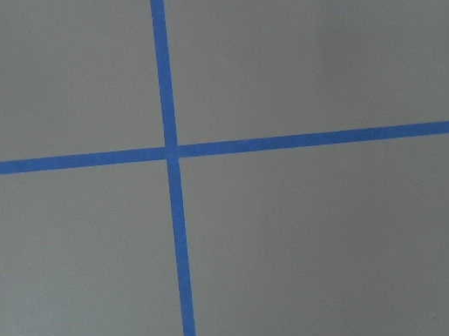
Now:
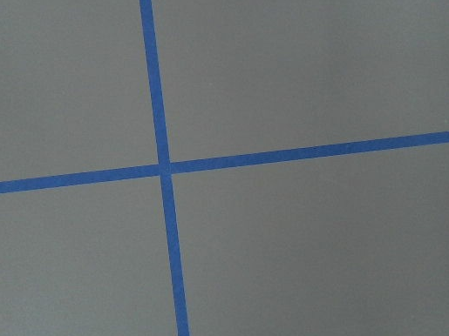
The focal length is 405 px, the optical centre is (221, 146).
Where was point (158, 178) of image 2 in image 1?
[164, 161]
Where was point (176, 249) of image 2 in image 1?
[183, 239]
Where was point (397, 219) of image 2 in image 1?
[423, 212]
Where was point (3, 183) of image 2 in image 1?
out of view
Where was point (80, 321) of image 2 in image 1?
[79, 313]
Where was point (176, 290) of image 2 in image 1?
[182, 282]
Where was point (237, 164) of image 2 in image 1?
[251, 149]
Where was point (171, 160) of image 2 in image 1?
[178, 143]
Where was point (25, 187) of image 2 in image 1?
[20, 169]
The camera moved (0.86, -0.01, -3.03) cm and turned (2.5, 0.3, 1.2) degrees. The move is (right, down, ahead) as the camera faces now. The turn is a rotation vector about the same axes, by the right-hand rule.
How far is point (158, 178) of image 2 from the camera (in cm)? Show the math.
Same point in image 1: (164, 161)
Lens distortion: small
With the camera's turn undone = (164, 161) rotated by (-2.5, -0.3, -1.2) degrees = (162, 180)
Parallax in x = 162 − 158 = 4 px, too small to triangulate
Depth by eye ≈ 35.7 cm
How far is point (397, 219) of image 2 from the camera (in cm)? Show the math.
Same point in image 1: (423, 212)
Lens distortion: small
With the camera's turn undone = (423, 212) rotated by (-2.5, -0.3, -1.2) degrees = (423, 226)
Parallax in x = 423 − 397 = 26 px
Pixels from centre = 423 − 221 = 202 px
Depth = (focal length × move right − pixels from centre × move ahead) / parallax = (405 × 0.86 − 202 × (-3.03)) / 26 = (348.3 − (-612.06)) / 26 = 960.36 / 26 = 36.9 cm
